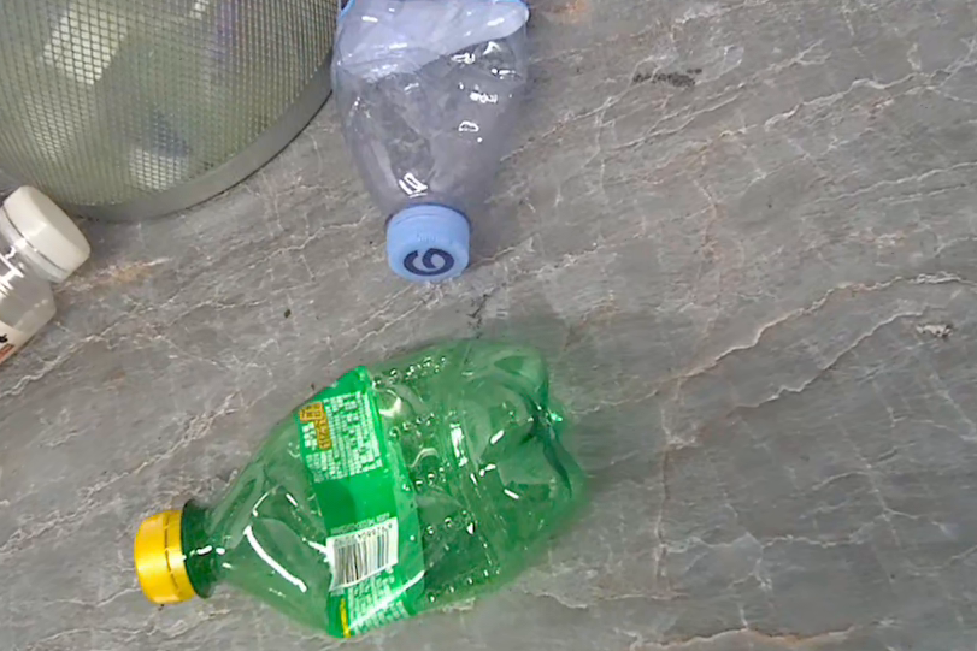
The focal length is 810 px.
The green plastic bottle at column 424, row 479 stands 4.9 centimetres high.
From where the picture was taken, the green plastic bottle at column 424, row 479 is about 27.2 centimetres away.
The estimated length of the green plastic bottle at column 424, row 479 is 14.8 centimetres.
